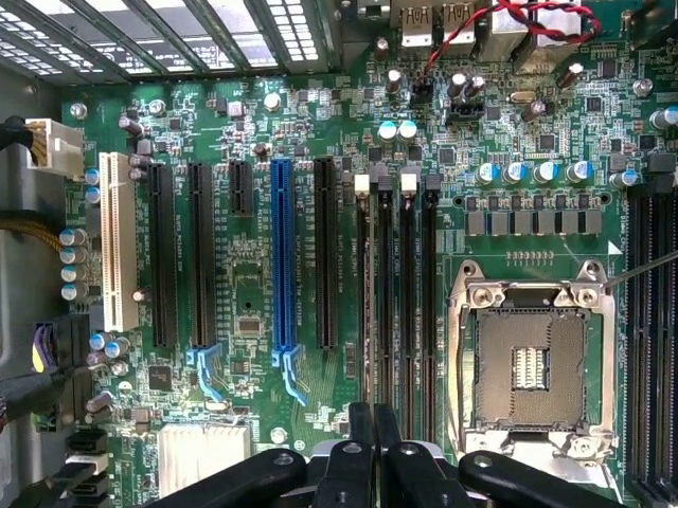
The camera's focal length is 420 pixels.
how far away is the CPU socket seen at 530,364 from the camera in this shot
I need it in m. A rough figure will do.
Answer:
0.20m
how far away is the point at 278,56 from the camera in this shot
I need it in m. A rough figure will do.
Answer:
0.18m
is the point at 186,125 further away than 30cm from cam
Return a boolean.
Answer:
False
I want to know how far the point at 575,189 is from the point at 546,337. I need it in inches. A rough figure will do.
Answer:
3in
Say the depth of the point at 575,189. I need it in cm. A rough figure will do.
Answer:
19cm
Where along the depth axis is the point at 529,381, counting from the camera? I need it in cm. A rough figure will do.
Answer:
20cm
